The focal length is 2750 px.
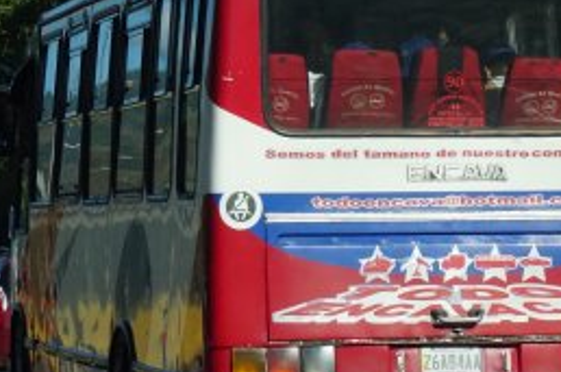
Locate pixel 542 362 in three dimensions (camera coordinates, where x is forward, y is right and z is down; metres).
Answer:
(12.94, 1.23, 0.83)

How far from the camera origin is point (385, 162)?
13.0 meters

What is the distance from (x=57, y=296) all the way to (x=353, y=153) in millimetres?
4459

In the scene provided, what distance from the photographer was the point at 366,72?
1315cm

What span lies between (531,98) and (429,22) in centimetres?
62

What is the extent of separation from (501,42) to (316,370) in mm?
1875

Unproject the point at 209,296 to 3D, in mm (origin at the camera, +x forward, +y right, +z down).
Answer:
(12726, -328, 514)

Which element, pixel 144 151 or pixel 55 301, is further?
pixel 55 301

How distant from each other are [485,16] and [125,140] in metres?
2.60

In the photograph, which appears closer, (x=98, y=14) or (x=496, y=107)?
(x=496, y=107)

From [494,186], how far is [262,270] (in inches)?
47.5

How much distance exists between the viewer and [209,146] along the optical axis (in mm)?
12886

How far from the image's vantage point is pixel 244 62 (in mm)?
12957

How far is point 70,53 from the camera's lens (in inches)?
663

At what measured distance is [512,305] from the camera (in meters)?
13.0

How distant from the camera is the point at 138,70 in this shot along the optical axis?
580 inches

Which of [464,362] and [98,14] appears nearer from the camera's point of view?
[464,362]

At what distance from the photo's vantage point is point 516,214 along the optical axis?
1307 cm

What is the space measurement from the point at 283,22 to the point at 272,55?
17 cm

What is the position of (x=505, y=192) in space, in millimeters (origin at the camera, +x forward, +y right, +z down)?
(13074, 1070, 31)

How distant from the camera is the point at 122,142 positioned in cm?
1510
